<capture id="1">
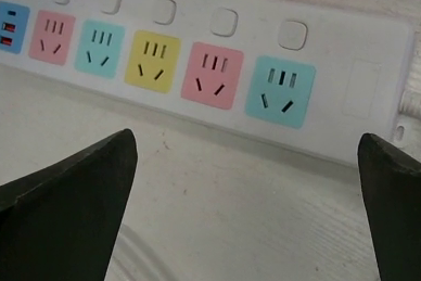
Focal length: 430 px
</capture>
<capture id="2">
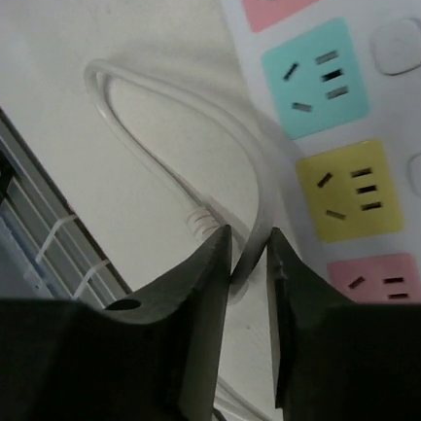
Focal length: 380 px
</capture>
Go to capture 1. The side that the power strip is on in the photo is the right.
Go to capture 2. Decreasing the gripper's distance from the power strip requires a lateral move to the right.
